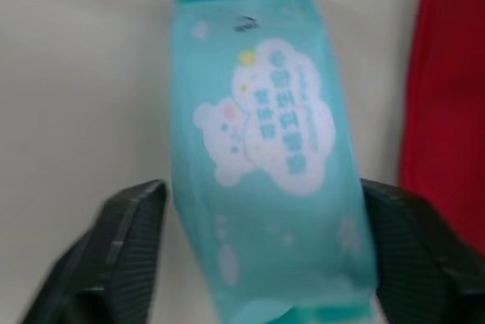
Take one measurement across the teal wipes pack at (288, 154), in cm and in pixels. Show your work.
Actual size ≈ 4.7 cm
Endpoints: (172, 180), (352, 141)
Apparent size = √((352 − 172)² + (180 − 141)²) = 184 px
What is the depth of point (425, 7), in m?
0.110
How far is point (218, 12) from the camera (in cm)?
9.8
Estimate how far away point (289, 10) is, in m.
0.097
